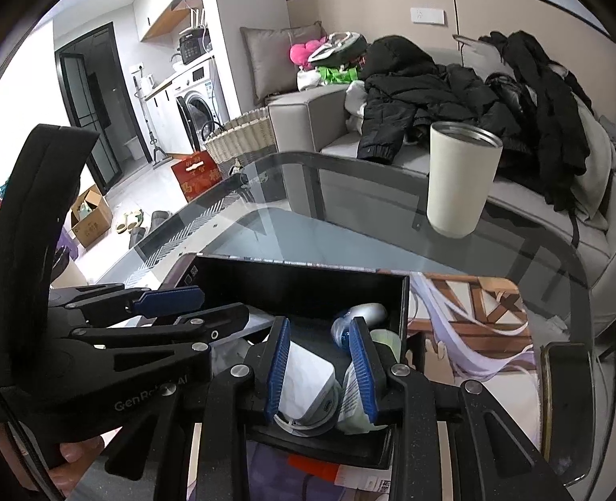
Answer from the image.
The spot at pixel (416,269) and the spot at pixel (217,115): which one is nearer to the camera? the spot at pixel (416,269)
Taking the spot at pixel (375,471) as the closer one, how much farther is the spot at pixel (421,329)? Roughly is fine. 9 cm
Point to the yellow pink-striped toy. not in the image
